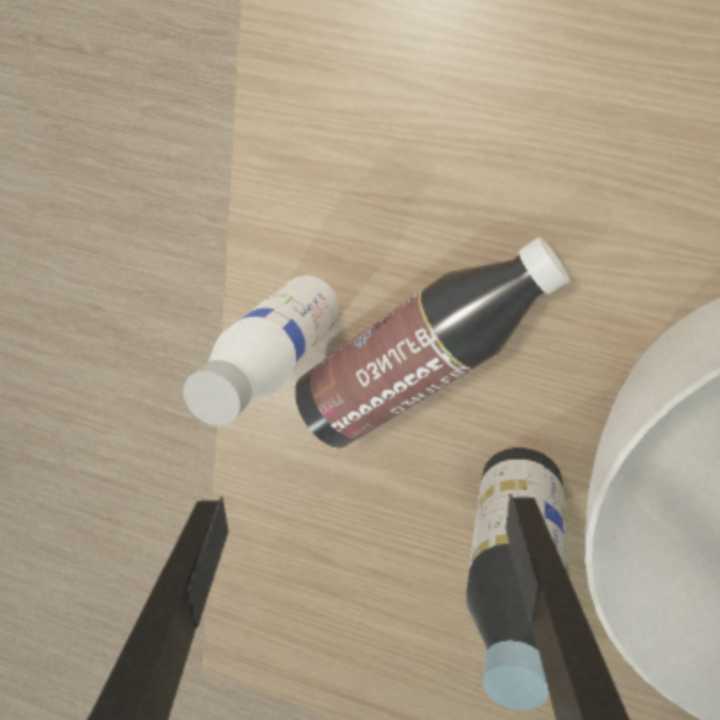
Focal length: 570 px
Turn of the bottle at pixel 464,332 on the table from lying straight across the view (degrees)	41
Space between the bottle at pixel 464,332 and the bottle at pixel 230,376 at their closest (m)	0.011
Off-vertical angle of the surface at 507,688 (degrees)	90
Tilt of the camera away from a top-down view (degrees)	30
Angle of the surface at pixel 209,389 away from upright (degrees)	90
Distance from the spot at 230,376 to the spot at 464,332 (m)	0.127
